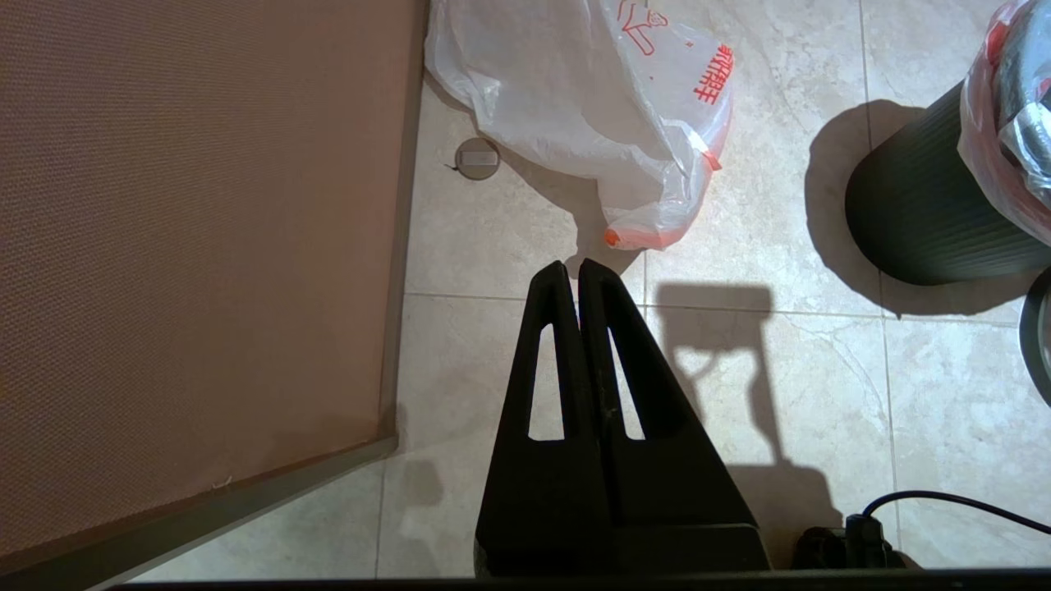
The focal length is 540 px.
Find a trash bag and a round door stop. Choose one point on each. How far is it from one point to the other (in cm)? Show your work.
Trash bag: at (589, 80), depth ≈ 56.2 cm
Round door stop: at (476, 153), depth ≈ 71.4 cm
Offset in the image plane ≈ 13.6 cm
Depth offset = 71.4 − 56.2 = 15.2 cm
Distance = √(offset in the image plane² + depth offset²) = √(13.6² + 15.2²) = 20.4 cm
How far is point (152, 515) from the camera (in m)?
0.272
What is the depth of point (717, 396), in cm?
66.9
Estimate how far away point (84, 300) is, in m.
0.229
